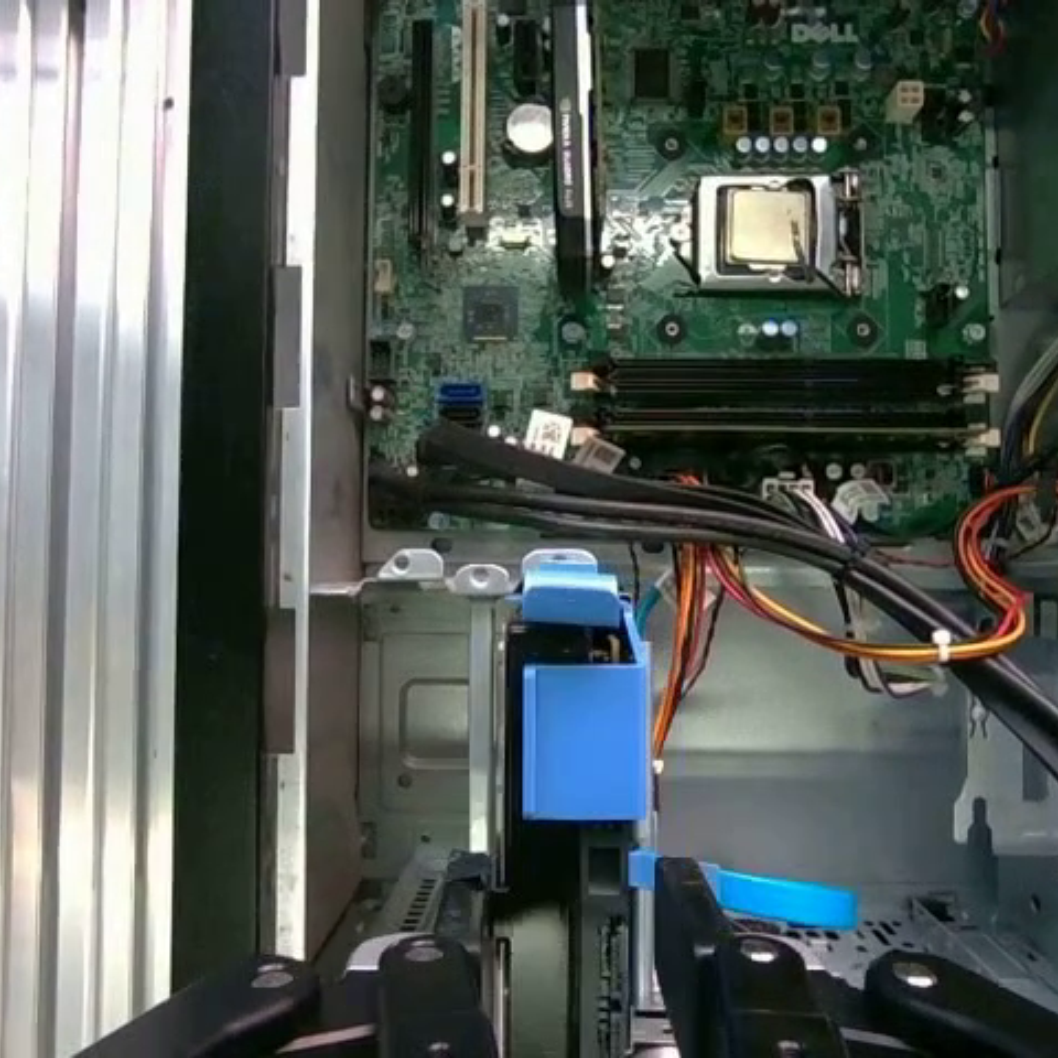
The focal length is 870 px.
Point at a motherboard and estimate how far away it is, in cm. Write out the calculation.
Location: (679, 230)
Edge pixels: (371, 268), (988, 268)
Size in the image = 988 - 371 = 617 px
True size ≈ 24.3 cm
Distance from the camera = focal length * true size / size in the image = 870 * 24.3 / 617 = 34.3 cm
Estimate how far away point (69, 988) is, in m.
0.36
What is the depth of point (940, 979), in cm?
10.3
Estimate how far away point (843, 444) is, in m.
0.32
